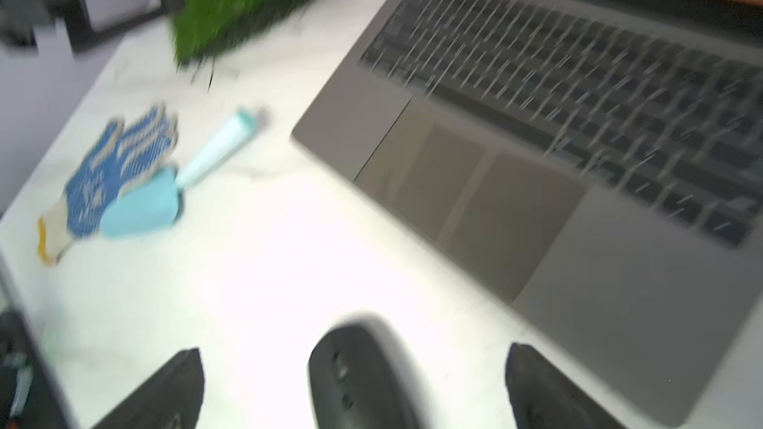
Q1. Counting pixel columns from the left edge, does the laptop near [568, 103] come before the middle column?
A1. No.

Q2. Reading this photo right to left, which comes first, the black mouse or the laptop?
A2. The laptop.

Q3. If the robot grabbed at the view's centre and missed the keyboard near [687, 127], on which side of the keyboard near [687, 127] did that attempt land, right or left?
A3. Left.

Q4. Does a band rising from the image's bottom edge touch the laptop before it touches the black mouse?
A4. No.

